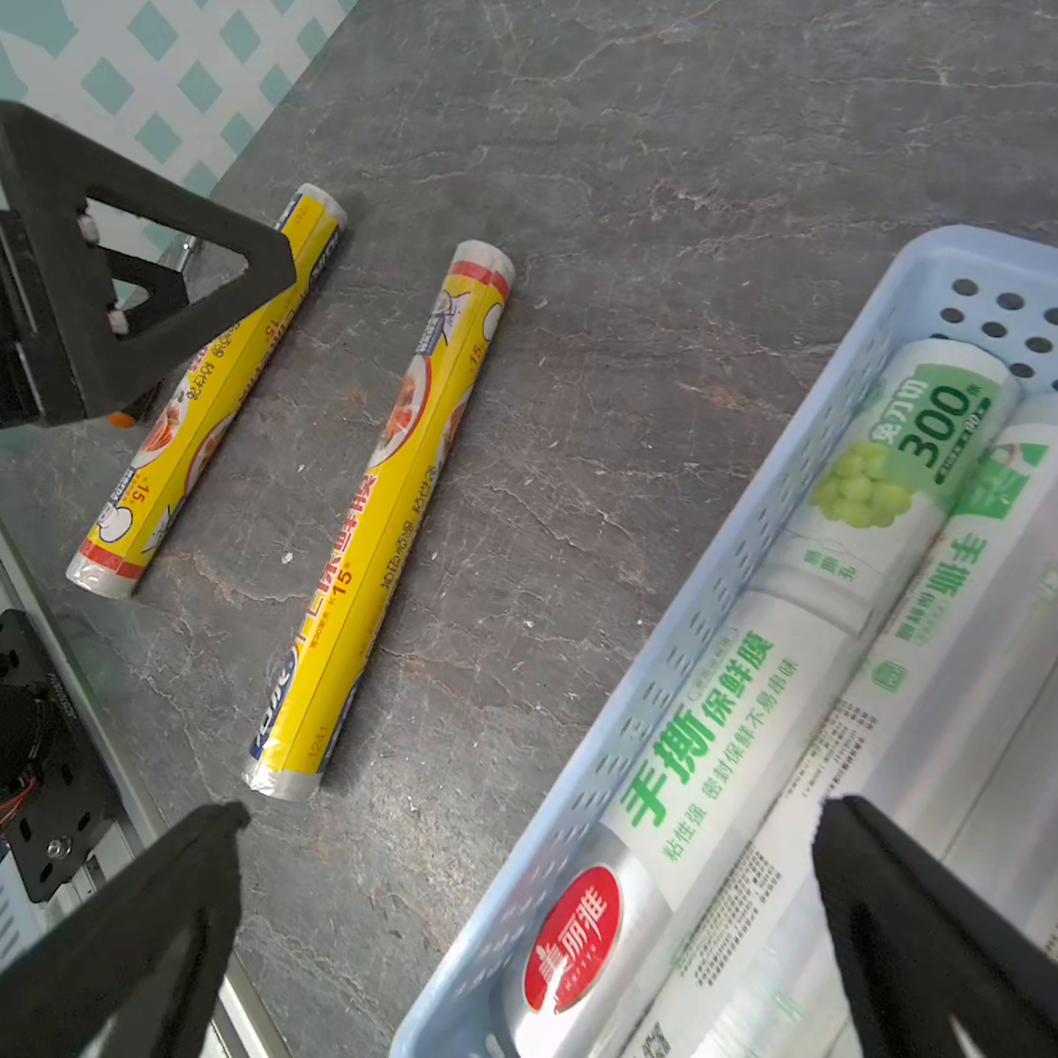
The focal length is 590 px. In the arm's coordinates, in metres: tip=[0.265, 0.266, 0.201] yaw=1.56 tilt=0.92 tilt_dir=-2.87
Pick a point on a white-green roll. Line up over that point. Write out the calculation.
White-green roll: at (715, 733)
Where the gripper would land: (656, 818)
Gap right in the picture ≈ 0.024 m
Gap up in the picture ≈ 0.027 m
Picture right, in the arm's axes = (cos(yaw), sin(yaw)) = (cos(1.56), sin(1.56)) = (0.011, 1.000)
Picture up, in the arm's axes = (-sin(yaw), cos(yaw)) = (-1.000, 0.011)
Move = gap right · picture right + gap up · picture up = 0.024 · (0.011, 1.000) + 0.027 · (-1.000, 0.011) = (-0.027, 0.024) m
Target = tip + move = (0.265, 0.266) + (-0.027, 0.024) = (0.238, 0.290) m
Length of the move = √((-0.027)² + 0.024²) = 0.036 m
Lined up before moving (within 0.02 m)? 0.036 ≥ 0.02, so no
